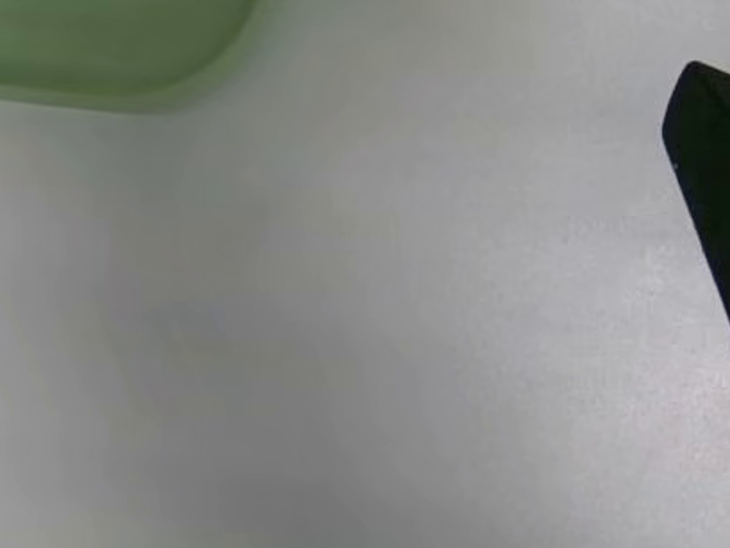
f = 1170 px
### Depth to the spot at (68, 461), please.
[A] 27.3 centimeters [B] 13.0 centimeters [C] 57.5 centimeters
A

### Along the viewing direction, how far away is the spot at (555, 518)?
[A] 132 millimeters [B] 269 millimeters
B

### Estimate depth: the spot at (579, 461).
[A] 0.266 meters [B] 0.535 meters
A

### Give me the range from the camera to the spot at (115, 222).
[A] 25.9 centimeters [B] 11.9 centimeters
A

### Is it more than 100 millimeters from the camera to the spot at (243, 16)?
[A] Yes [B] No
A

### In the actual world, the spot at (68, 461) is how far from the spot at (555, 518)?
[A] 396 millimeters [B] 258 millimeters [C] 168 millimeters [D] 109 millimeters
D

